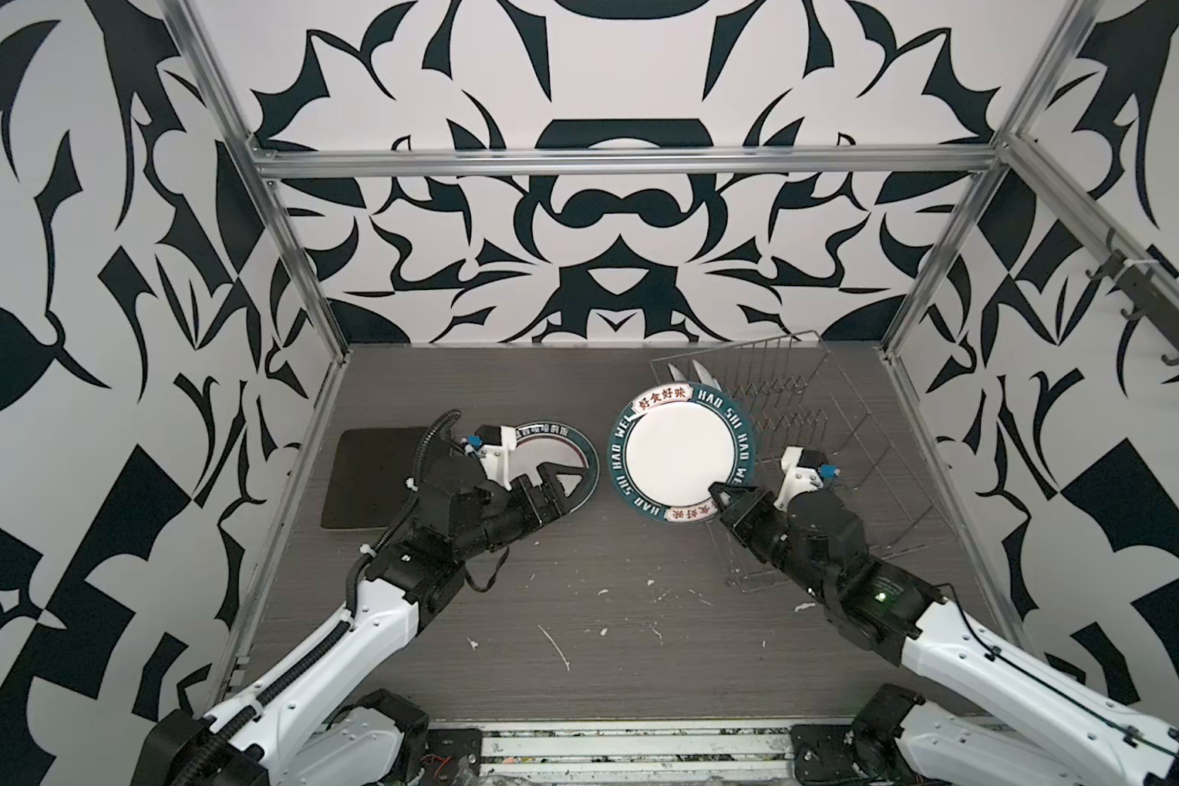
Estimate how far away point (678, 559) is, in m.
0.937
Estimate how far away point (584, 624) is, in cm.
87.3
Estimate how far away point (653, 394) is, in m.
0.835
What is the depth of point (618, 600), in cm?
89.7
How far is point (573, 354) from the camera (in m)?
1.277
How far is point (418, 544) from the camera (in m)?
0.631
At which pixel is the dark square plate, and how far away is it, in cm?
(352, 451), 104.9 cm
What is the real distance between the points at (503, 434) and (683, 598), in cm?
39.2
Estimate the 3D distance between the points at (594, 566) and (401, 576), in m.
0.415
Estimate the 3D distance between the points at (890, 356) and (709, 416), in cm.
69.9
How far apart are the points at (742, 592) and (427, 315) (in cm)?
83.4
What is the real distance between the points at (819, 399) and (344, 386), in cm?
94.5
